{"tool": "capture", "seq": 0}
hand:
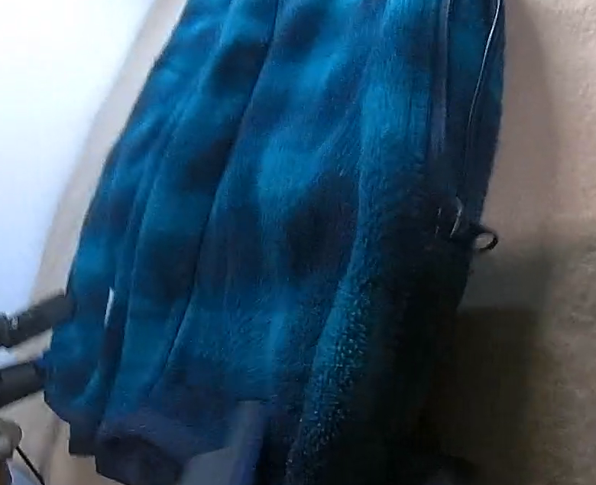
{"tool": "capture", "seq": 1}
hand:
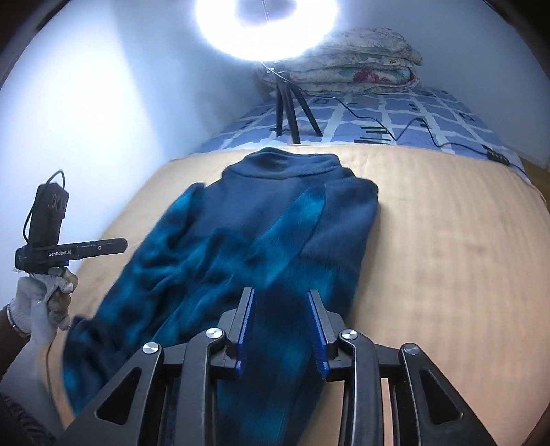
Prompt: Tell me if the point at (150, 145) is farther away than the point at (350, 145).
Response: Yes

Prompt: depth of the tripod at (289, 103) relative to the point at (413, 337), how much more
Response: About 24.0 cm

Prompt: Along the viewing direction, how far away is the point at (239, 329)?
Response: About 8.2 cm

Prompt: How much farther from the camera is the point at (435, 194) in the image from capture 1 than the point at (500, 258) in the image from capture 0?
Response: 10.4 cm

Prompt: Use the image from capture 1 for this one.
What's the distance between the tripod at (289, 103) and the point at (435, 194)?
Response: About 32.0 cm

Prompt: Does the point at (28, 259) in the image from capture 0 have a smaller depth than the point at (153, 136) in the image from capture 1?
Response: No

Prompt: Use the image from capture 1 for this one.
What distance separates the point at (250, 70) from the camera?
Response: About 66.7 cm

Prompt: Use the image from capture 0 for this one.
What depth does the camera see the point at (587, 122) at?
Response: About 10.4 cm

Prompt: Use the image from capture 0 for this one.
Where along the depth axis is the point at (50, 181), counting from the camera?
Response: About 55.9 cm

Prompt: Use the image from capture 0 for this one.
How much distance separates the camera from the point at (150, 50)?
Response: About 49.8 cm

